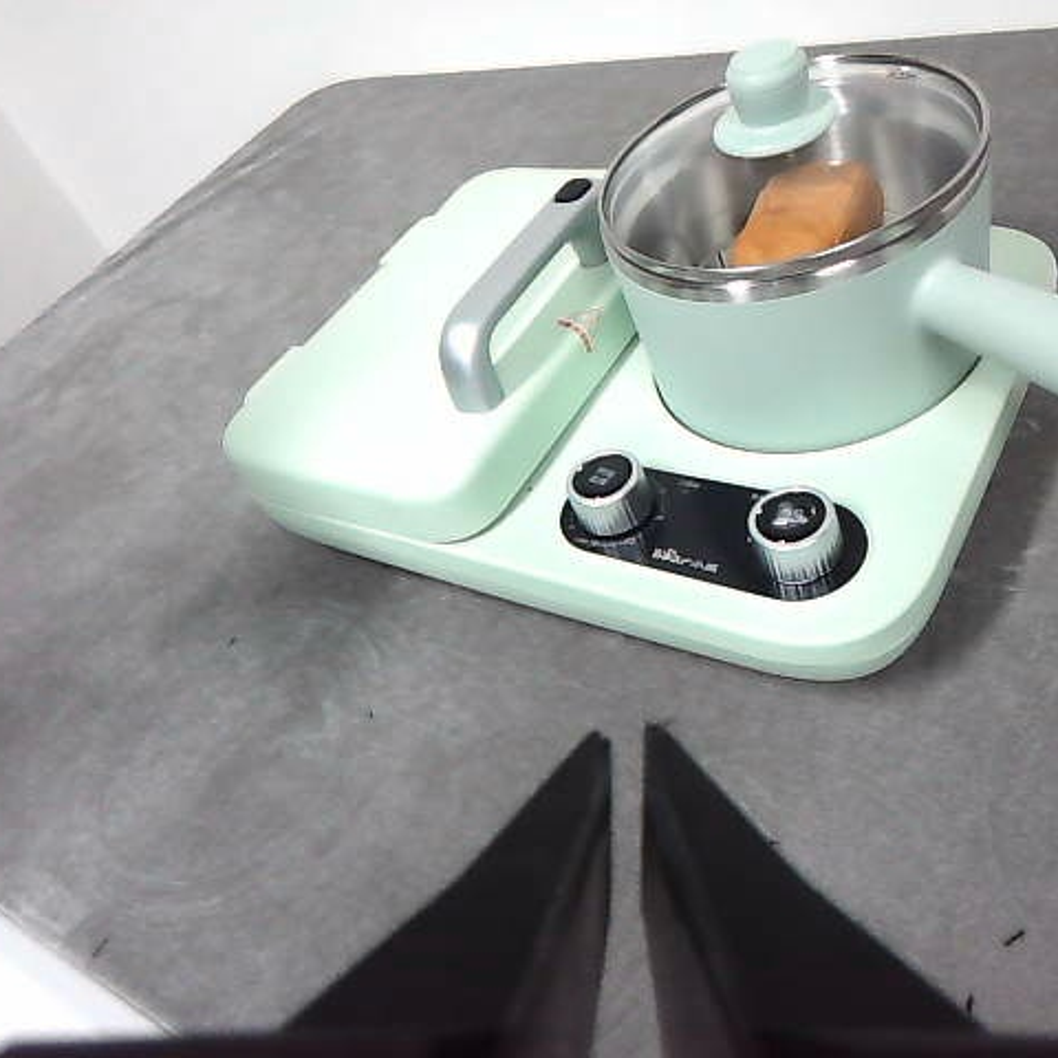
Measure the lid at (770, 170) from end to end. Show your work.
Actual span ≈ 15.2 cm
Opposite edges: (601, 227), (982, 100)
Apparent span = √((982 − 601)² + (227 − 100)²) = 402 px
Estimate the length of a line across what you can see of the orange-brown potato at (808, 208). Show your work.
Actual span ≈ 6.0 cm
Opposite edges: (741, 231), (879, 185)
Apparent span = √((879 − 741)² + (231 − 185)²) = 145 px
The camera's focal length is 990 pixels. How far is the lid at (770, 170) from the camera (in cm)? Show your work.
Depth = focal length × actual span / apparent span = 990 × 15.2 / 402 = 37.4 cm
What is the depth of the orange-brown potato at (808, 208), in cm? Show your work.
Depth = focal length × actual span / apparent span = 990 × 6.0 / 145 = 41.0 cm
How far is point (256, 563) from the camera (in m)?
0.560
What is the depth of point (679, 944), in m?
0.092
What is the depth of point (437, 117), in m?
0.918
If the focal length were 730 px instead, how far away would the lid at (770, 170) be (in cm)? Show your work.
Depth = focal length × actual span / apparent span = 730 × 15.2 / 402 = 27.6 cm
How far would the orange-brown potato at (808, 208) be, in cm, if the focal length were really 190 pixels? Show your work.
Depth = focal length × actual span / apparent span = 190 × 6.0 / 145 = 7.9 cm
